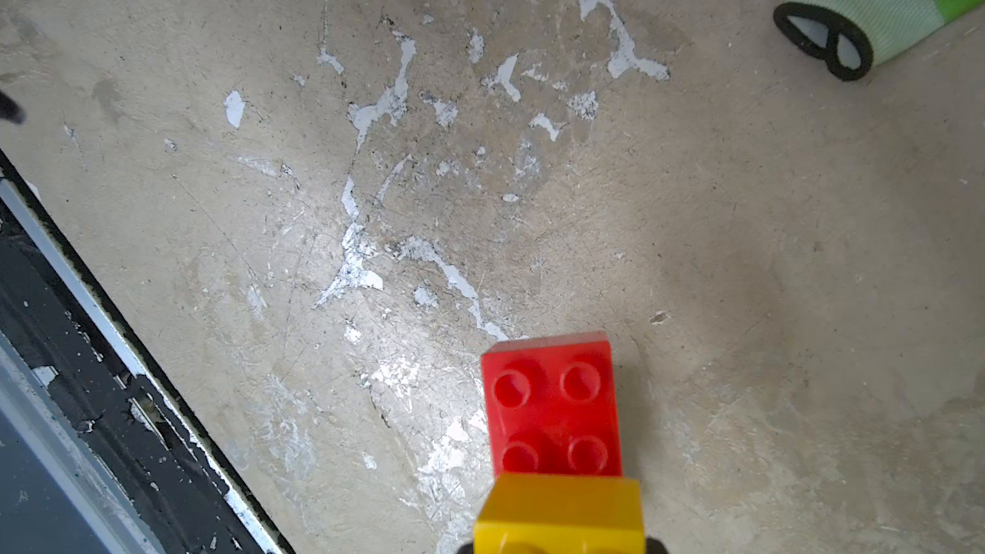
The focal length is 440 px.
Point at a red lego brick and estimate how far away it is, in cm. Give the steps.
Location: (551, 408)
Opposite edges: (487, 416), (615, 403)
Size in pixels = √((615 - 487)² + (416 - 403)²) = 129 px
Physical size ≈ 3.2 cm
Distance = focal length · physical size / size in pixels = 440 · 3.2 / 129 = 10.9 cm
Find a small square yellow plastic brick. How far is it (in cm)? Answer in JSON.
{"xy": [560, 528], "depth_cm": 8.0}
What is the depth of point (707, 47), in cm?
22.0
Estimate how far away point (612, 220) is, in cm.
23.1
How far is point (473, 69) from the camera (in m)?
0.229
